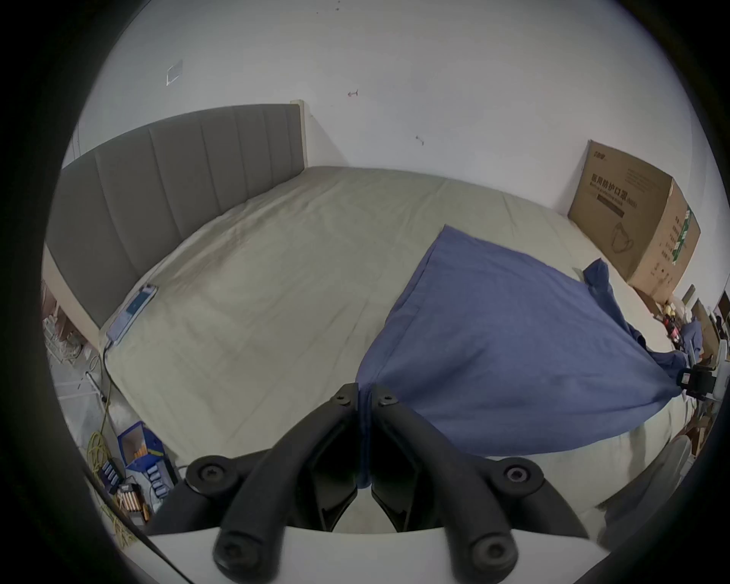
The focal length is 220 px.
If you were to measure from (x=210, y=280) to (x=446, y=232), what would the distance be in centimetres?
49.6

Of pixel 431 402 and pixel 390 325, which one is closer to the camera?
pixel 431 402

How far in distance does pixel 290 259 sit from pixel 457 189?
730mm

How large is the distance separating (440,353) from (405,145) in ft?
3.346

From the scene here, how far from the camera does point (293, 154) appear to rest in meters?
0.845

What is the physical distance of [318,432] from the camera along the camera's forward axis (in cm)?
6.5

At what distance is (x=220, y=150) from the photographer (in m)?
0.460

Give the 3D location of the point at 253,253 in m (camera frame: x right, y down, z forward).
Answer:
(-0.224, -0.078, 0.388)

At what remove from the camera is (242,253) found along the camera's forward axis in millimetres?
387

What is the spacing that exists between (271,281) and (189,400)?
21.6 cm

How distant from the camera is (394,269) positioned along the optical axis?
35.4 cm

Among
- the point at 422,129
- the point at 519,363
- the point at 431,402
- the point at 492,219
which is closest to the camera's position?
the point at 431,402

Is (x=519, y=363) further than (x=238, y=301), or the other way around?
(x=238, y=301)

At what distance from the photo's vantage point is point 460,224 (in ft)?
1.641

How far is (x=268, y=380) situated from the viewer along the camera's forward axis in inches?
8.19

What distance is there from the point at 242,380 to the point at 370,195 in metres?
0.605

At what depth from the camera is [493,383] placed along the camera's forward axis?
0.202 meters

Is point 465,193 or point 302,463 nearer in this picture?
point 302,463

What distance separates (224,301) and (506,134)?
1.238 meters

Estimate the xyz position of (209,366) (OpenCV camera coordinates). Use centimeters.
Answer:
(-19.1, 9.0, 21.0)

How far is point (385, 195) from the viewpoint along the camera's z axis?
2.087 feet

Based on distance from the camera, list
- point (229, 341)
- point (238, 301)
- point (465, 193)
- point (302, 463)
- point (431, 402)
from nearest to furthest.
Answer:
point (302, 463), point (431, 402), point (229, 341), point (238, 301), point (465, 193)

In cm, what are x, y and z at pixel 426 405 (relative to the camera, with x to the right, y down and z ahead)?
(6.0, 11.2, 19.1)
